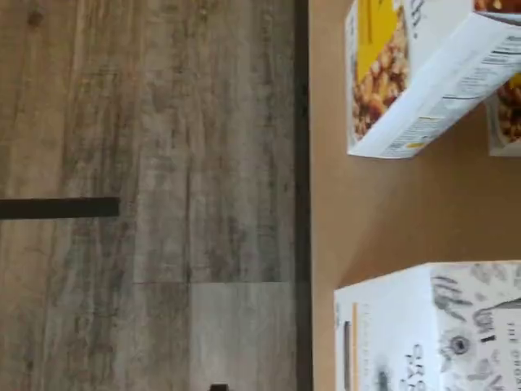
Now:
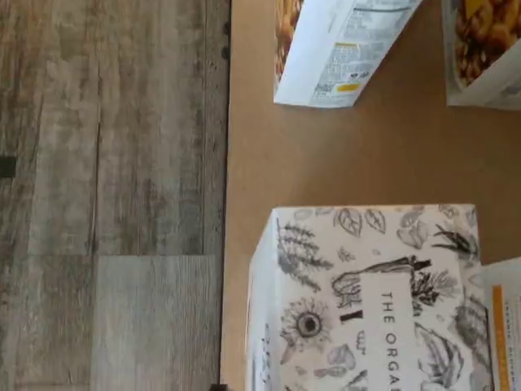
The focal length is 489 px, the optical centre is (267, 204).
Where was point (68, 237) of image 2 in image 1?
[166, 267]
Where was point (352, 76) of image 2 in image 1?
[422, 137]
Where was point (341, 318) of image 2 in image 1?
[481, 340]
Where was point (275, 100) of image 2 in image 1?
[349, 152]
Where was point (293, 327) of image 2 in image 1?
[449, 347]
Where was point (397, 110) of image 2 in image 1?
[450, 160]
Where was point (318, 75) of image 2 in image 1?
[395, 137]
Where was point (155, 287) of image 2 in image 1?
[241, 309]
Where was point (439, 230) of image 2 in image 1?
out of view
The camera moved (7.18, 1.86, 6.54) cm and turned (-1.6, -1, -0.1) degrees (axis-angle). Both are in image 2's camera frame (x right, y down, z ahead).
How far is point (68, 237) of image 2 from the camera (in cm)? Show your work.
Match in image 1: (166, 267)
Lens distortion: small
Corrected for the turn = (166, 267) rotated by (1.6, 1, 0.1) degrees = (175, 253)
Shift in x = 175 - 68 = 107 px
Pixels from centre = 175 - 267 = -92 px
Depth = (focal length · move right - pixels from centre · move ahead) / shift = (489 · 7.18 - (-92) · 6.54) / 107 = (3511.02 - (-601.68)) / 107 = 4112.7 / 107 = 38.4 cm
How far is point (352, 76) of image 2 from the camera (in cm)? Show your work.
Match in image 1: (422, 137)
Lens distortion: small
Corrected for the turn = (422, 137) rotated by (1.6, 1, 0.1) degrees = (432, 123)
Shift in x = 432 - 352 = 80 px
Pixels from centre = 432 - 267 = 165 px
Depth = (focal length · move right - pixels from centre · move ahead) / shift = (489 · 7.18 - 165 · 6.54) / 80 = (3511.02 - 1079.1) / 80 = 2431.92 / 80 = 30.4 cm
